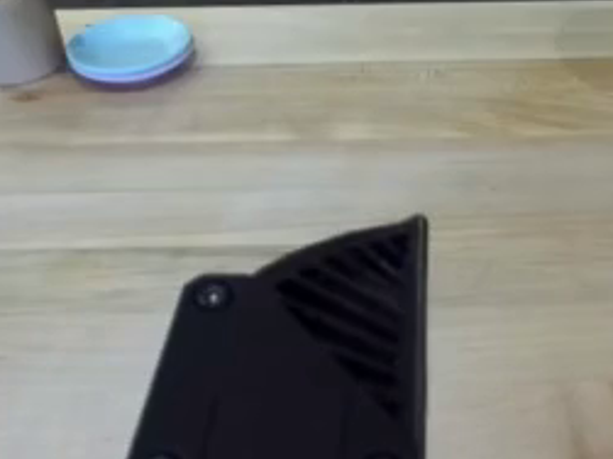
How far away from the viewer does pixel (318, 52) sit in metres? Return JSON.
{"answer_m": 0.600}
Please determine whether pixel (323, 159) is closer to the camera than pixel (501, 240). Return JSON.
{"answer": false}
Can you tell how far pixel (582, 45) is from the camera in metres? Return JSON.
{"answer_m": 0.578}
